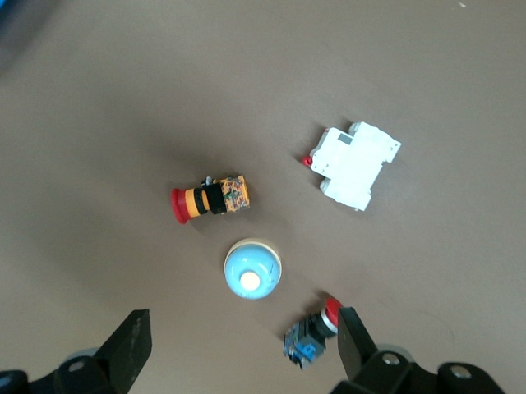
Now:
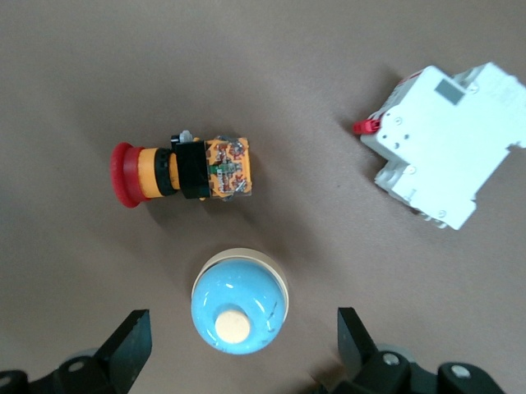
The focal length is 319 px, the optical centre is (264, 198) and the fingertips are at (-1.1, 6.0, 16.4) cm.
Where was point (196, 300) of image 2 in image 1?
[227, 270]
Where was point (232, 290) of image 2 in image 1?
[246, 262]
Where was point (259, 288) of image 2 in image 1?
[262, 259]
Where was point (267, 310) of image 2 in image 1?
[268, 270]
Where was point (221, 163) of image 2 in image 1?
[230, 193]
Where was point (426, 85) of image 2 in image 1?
[332, 137]
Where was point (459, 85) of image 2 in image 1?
[349, 135]
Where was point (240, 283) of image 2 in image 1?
[250, 258]
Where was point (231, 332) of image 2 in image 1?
[249, 285]
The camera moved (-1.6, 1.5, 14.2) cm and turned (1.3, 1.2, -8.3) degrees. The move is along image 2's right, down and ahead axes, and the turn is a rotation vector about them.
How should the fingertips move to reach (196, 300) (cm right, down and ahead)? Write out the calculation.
Match in image 1: (227, 270)
Lens distortion: small
With the camera's turn undone = (227, 270) rotated by (-1.3, -1.2, 8.3) degrees = (209, 271)
Parallax in y = 271 - 300 = -29 px
Pixels from centre = 271 - 198 = 73 px
Depth = (focal length * move down - pixels from centre * move ahead) / parallax = (319 * 1.5 - 73 * 14.2) / (-29) = (478.5 - 1036.6) / (-29) = -558.1 / (-29) = 19.2 cm
Right of the camera = (x - centre x) * depth / focal length = (196 - 264) * 19.2 / 319 = -4.1 cm
Down from the camera = (y - centre y) * depth / focal length = (300 - 198) * 19.2 / 319 = 6.1 cm
Offset = (right, down, depth) - fingertips = (-4.1, 6.1, 19.2) - (-1.1, 6.0, 16.4) = (-3.0, 0.1, 2.8) cm
Between the fingers? no
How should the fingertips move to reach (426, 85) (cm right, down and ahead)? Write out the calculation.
Match in image 1: (332, 137)
Lens distortion: small
With the camera's turn undone = (332, 137) rotated by (-1.3, -1.2, 8.3) degrees = (332, 155)
Parallax in x = 332 - 426 = -94 px
Pixels from centre = 332 - 264 = 68 px
Depth = (focal length * move right - pixels from centre * move ahead) / parallax = (319 * (-1.6) - 68 * 14.2) / (-94) = (-510.4 - 965.6) / (-94) = -1476 / (-94) = 15.7 cm
Right of the camera = (x - centre x) * depth / focal length = (426 - 264) * 15.7 / 319 = 8.0 cm
Down from the camera = (y - centre y) * depth / focal length = (85 - 198) * 15.7 / 319 = -5.6 cm
Offset = (right, down, depth) - fingertips = (8.0, -5.6, 15.7) - (-1.1, 6.0, 16.4) = (9.1, -11.6, -0.7) cm
Between the fingers? no
